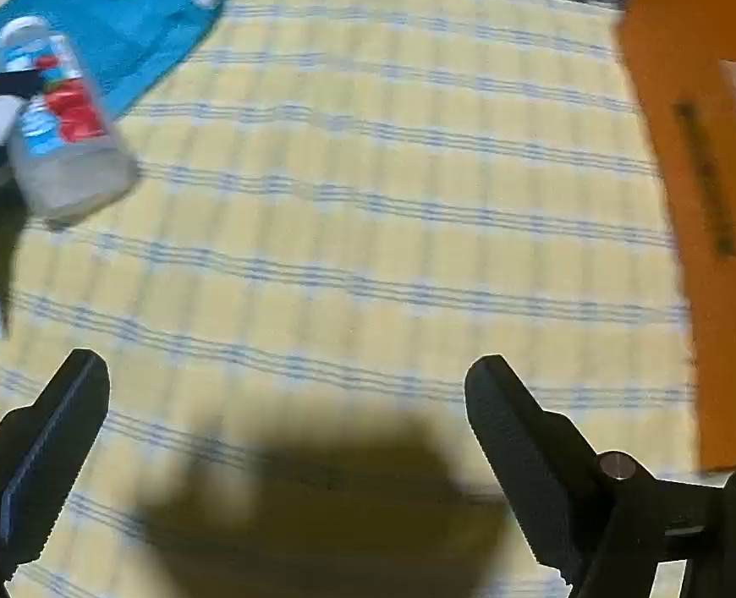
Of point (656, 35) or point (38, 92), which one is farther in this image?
point (656, 35)

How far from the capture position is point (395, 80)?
29.5 cm

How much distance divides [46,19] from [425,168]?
0.288 m

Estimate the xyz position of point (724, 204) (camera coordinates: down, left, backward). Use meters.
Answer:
(-0.037, -0.178, -0.210)

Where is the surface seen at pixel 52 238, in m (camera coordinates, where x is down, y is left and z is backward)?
(-0.030, 0.177, -0.254)

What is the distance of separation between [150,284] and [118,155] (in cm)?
7.0

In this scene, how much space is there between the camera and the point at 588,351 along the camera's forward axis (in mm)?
245

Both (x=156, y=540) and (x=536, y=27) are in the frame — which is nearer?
(x=156, y=540)

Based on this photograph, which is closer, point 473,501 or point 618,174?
point 473,501

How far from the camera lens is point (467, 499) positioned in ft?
0.728

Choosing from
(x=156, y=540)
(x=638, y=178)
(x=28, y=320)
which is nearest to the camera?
(x=156, y=540)

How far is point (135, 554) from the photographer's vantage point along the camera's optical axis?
205mm

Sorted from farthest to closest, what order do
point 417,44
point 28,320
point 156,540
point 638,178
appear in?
point 417,44, point 638,178, point 28,320, point 156,540

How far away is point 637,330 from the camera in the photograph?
0.817 ft

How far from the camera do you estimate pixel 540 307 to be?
25.2 centimetres

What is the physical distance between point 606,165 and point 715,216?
0.081 metres

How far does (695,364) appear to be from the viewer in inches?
9.36

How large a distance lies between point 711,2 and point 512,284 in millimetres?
258

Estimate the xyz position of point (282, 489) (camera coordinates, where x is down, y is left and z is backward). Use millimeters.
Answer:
(86, 35, -220)

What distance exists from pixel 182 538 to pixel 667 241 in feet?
0.965

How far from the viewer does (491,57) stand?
30.5 cm

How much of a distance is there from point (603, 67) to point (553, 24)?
0.157 ft

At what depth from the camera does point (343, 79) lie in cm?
29.3
